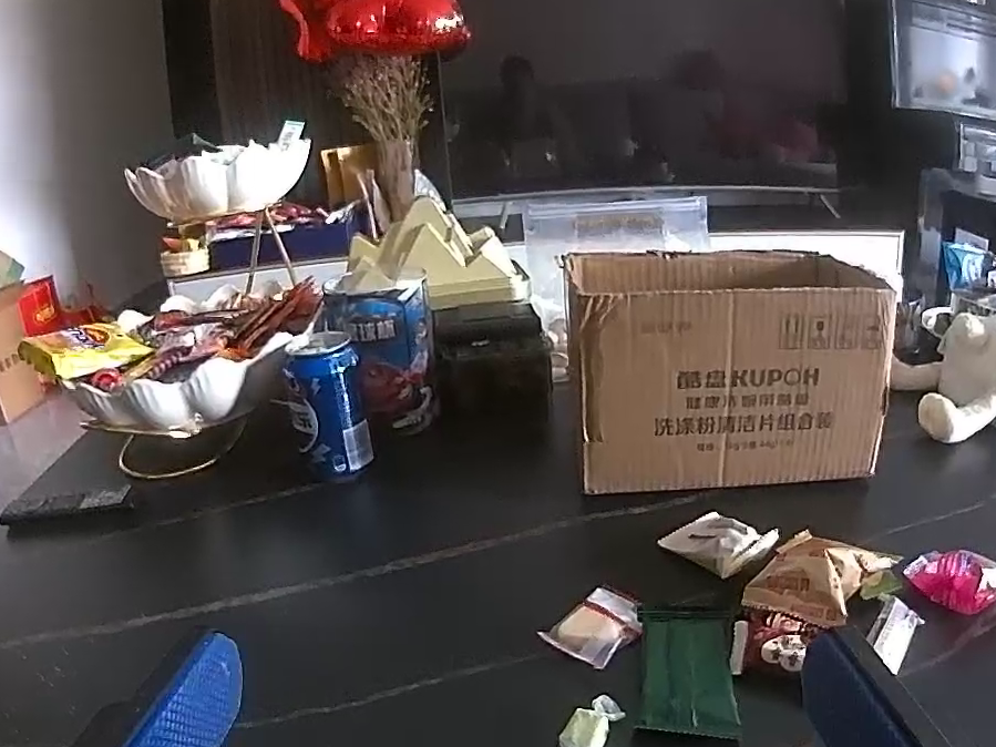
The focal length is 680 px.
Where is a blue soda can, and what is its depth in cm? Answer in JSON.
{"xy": [329, 407], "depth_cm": 51.1}
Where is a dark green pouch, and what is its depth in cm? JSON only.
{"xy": [687, 688], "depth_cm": 31.7}
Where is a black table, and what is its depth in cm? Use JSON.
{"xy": [308, 592], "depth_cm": 41.9}
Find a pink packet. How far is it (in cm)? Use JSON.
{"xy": [959, 579], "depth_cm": 34.2}
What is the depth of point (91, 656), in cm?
35.8
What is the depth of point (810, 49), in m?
1.599
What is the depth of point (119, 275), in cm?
285.5
